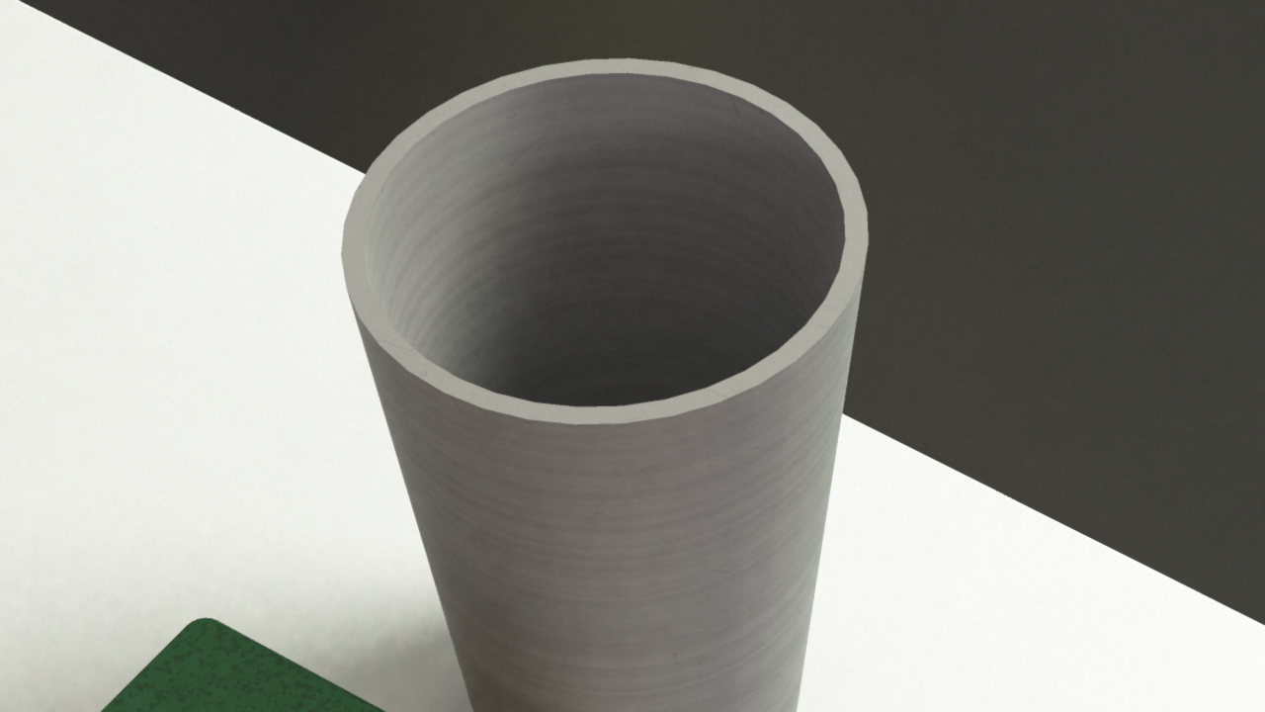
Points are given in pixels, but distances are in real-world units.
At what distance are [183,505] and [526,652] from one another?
97 mm

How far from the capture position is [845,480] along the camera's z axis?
0.58m

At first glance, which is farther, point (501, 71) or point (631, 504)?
point (501, 71)

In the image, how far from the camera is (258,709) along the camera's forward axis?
1.687 feet

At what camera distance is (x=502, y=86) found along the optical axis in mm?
506

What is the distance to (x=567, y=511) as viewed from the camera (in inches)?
18.74

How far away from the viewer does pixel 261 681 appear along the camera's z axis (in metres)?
0.52

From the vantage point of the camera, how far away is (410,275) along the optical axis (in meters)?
0.51

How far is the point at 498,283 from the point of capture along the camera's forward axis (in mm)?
523

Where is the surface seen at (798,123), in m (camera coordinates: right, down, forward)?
(0.022, -0.031, 0.498)

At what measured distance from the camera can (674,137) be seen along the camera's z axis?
512 millimetres

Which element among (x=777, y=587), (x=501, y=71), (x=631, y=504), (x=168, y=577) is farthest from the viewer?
(x=501, y=71)

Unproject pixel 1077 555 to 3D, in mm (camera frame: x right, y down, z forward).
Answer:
(69, 31, 569)

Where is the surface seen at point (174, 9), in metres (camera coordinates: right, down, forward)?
(-0.201, -0.152, 1.619)

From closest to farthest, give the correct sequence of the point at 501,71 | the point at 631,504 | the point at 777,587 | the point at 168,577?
the point at 631,504 → the point at 777,587 → the point at 168,577 → the point at 501,71

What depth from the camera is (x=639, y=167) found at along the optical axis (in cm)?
51.7

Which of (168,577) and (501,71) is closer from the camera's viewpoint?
(168,577)

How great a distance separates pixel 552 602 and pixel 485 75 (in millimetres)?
1098

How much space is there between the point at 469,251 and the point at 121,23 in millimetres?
1124

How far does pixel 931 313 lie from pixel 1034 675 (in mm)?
919

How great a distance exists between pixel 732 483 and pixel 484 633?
52 mm

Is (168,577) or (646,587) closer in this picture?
(646,587)

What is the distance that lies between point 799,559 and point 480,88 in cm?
7.8
